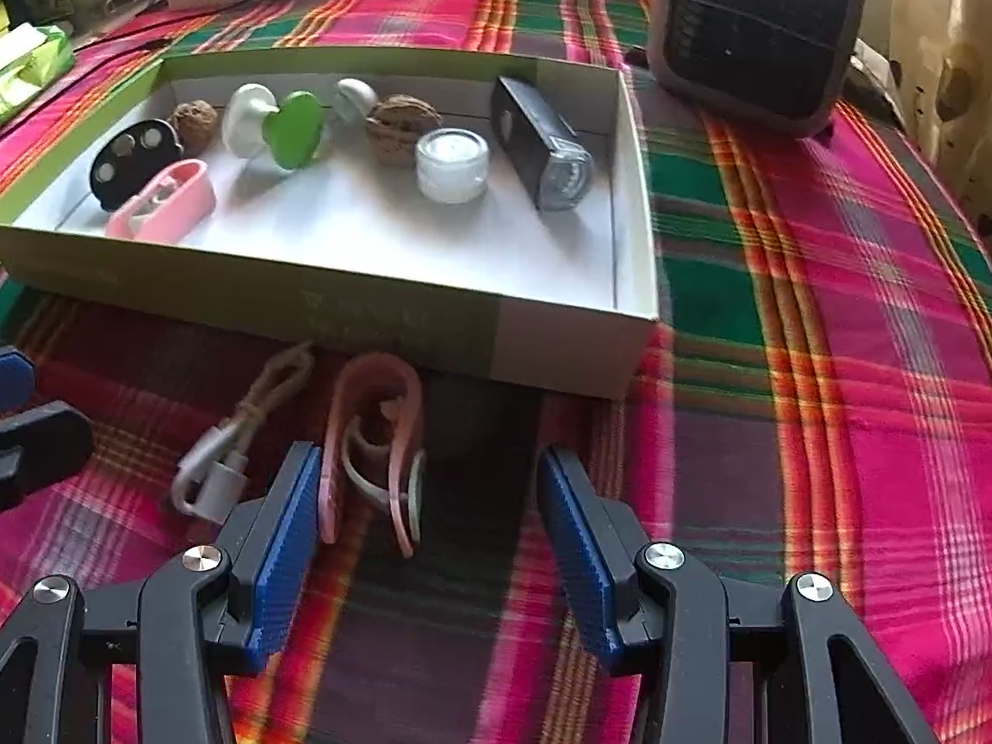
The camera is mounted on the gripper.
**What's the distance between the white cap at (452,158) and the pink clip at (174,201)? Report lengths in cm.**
10 cm.

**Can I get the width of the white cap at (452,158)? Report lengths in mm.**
26 mm.

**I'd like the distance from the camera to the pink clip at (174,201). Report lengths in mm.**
177 mm.

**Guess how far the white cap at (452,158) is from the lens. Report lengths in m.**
0.18 m.

